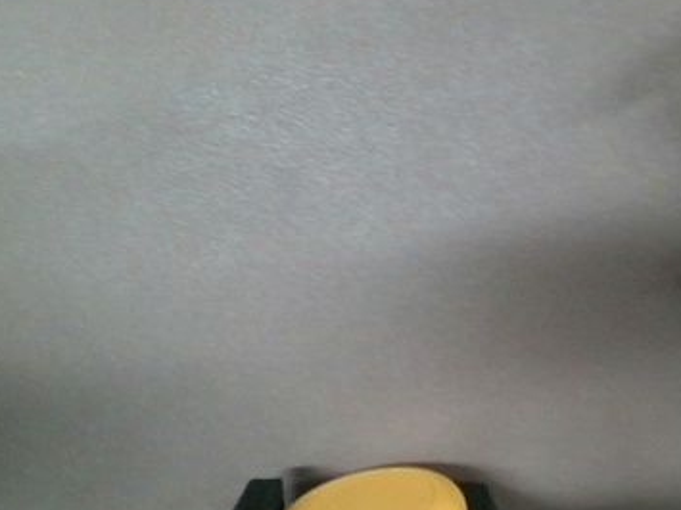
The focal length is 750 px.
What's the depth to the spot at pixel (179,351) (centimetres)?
Depth: 17.2 cm.

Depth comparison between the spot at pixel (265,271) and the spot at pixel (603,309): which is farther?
It's the spot at pixel (265,271).

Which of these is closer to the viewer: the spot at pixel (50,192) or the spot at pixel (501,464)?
Should be the spot at pixel (501,464).

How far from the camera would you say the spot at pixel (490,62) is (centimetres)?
Depth: 14.6 cm.

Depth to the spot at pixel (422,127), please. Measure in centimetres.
It's 15.1 cm away.

